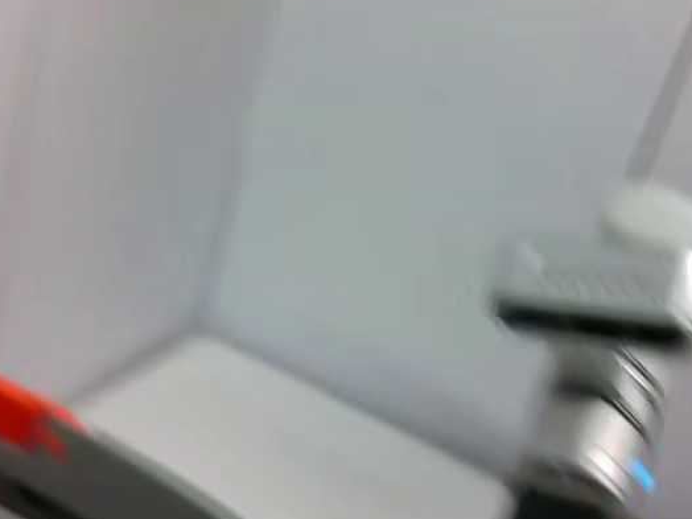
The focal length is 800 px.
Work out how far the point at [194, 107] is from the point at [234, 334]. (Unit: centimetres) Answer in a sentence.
The point at [234, 334] lies at a distance from the point at [194, 107] of about 33.8 centimeters.
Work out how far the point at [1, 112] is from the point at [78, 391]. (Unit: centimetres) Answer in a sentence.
The point at [78, 391] lies at a distance from the point at [1, 112] of about 28.9 centimeters.
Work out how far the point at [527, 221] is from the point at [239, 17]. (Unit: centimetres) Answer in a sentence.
The point at [239, 17] lies at a distance from the point at [527, 221] of about 34.3 centimeters.
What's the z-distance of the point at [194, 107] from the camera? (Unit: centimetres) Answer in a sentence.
The point at [194, 107] appears at a camera distance of 70.7 centimeters.
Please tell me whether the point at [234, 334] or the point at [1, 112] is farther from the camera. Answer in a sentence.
Of the pair the point at [234, 334] and the point at [1, 112], the one farther out is the point at [234, 334].
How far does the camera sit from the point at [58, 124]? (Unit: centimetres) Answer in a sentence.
Relative to the camera, the point at [58, 124] sits at a depth of 53.3 centimeters.
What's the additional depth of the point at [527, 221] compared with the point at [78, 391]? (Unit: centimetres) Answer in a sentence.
The depth of the point at [527, 221] exceeds that of the point at [78, 391] by 13.1 centimeters.
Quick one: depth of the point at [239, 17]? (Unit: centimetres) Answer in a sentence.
From where the picture was taken, the point at [239, 17] is about 73.0 centimeters away.
